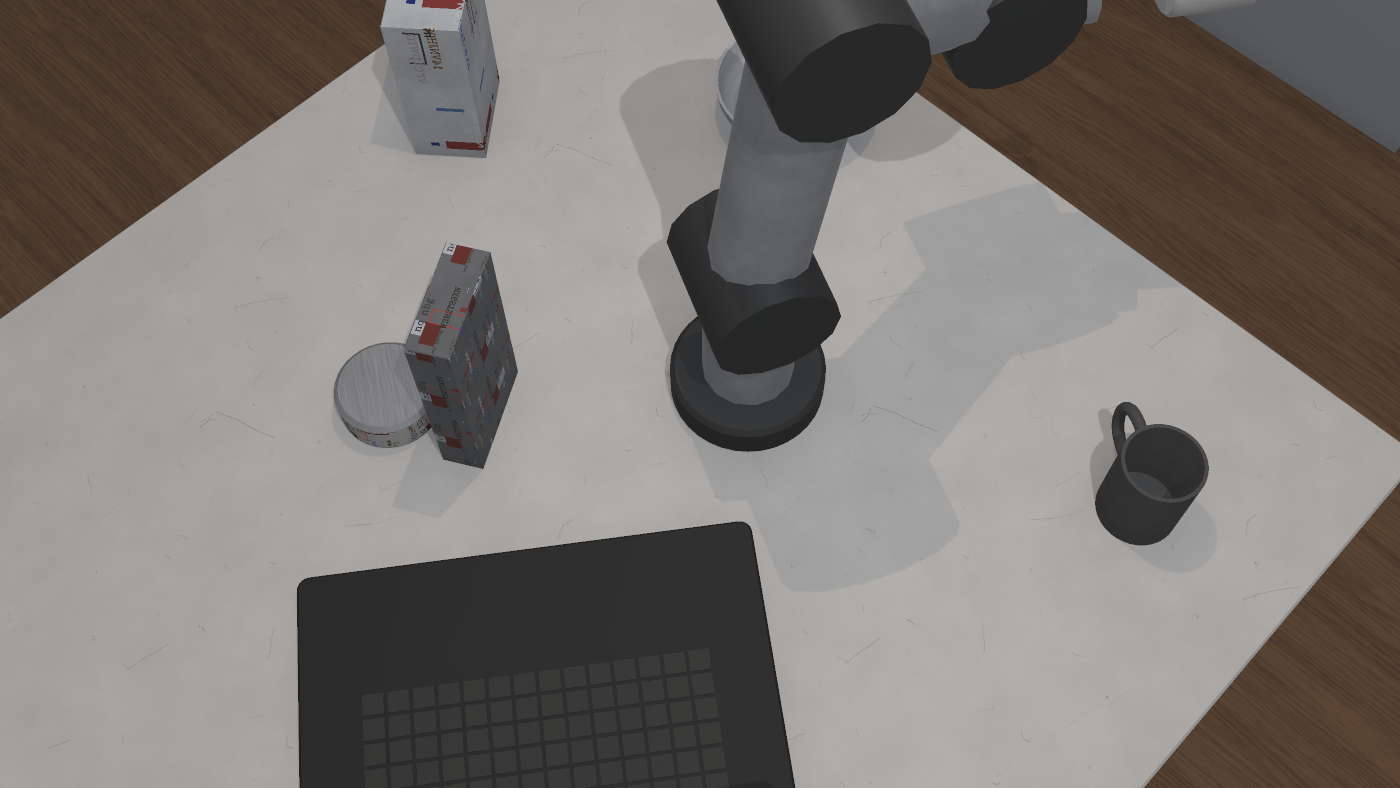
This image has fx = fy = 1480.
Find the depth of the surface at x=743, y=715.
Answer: 110.7 cm
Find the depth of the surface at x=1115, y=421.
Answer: 119.1 cm
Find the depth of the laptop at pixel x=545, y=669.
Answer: 112.5 cm
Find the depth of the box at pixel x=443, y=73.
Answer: 126.1 cm
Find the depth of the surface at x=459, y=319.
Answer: 106.8 cm
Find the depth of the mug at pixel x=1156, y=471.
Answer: 119.7 cm
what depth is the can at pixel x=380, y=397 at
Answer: 120.8 cm
